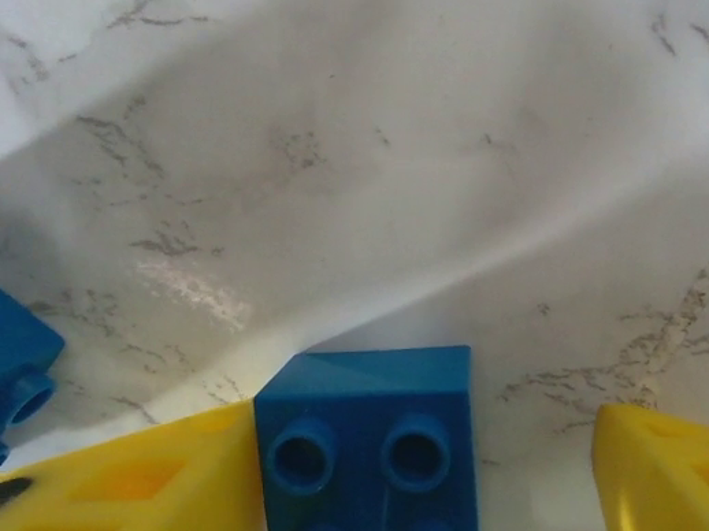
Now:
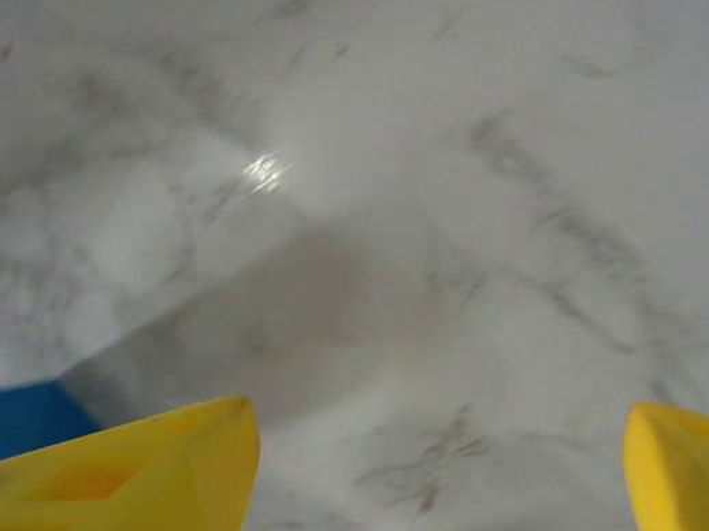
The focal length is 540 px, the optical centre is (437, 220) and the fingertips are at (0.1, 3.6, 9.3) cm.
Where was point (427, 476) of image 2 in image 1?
[634, 386]
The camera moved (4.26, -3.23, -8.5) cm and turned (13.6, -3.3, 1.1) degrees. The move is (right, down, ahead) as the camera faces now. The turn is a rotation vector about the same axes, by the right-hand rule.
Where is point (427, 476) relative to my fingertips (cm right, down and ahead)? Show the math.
Same point in image 1: (634, 386)
Lens distortion: small
Corrected for the turn = (634, 386) rotated by (-13.6, 3.3, -1.1) degrees = (700, 542)
Disparity in x = 700 - 427 = 273 px
Pixels from centre = 700 - 437 = 263 px
Depth = (focal length · move right - pixels from centre · move ahead) / disparity = (540 · 4.26 - 263 · (-8.5)) / 273 = (2300.4 - (-2235.5)) / 273 = 4535.9 / 273 = 16.6 cm
Right of the camera = (x - centre x) · depth / focal length = (427 - 437) · 16.6 / 540 = -0.3 cm
Down from the camera = (y - centre y) · depth / focal length = (476 - 220) · 16.6 / 540 = 7.9 cm
From the fingertips = (right, down, depth) - fingertips = (-0.3, 7.9, 16.6) - (0.1, 3.6, 9.3) = (-0.4, 4.3, 7.3) cm
Between the fingers? no
